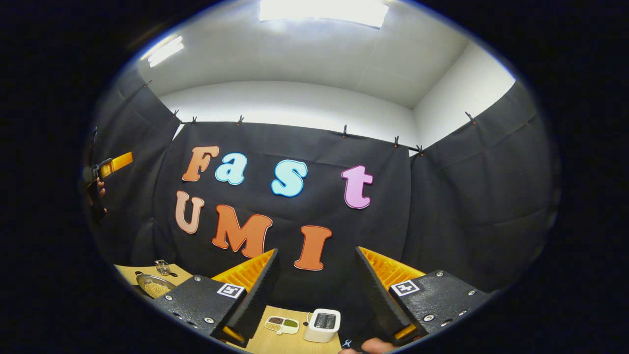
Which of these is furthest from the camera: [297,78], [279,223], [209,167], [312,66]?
[297,78]

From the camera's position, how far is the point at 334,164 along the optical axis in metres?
1.049

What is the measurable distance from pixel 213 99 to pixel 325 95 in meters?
2.010

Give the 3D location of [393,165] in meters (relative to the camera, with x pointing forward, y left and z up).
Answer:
(1.068, -0.580, 0.126)

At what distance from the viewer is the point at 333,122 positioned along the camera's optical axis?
6.948ft

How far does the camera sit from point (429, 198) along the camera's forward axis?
84.3cm

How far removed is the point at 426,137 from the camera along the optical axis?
182.7 centimetres

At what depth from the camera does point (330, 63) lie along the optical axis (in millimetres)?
1746

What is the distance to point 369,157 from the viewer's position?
42.69 inches

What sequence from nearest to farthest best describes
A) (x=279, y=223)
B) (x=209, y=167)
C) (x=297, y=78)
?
1. (x=279, y=223)
2. (x=209, y=167)
3. (x=297, y=78)

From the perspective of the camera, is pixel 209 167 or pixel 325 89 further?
pixel 325 89

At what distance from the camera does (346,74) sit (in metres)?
1.947

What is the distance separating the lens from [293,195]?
0.954 m

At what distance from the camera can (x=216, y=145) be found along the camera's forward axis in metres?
1.157

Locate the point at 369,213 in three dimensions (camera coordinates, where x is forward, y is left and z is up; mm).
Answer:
(942, -339, -239)

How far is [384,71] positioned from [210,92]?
305.3 centimetres

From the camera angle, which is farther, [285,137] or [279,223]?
[285,137]

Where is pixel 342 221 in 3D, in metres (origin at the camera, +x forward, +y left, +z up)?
(0.920, -0.164, -0.287)

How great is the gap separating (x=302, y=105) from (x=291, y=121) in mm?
385

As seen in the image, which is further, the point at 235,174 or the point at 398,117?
the point at 398,117

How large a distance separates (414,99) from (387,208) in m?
2.438

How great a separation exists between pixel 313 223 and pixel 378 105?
2453 mm

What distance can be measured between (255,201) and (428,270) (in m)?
1.157
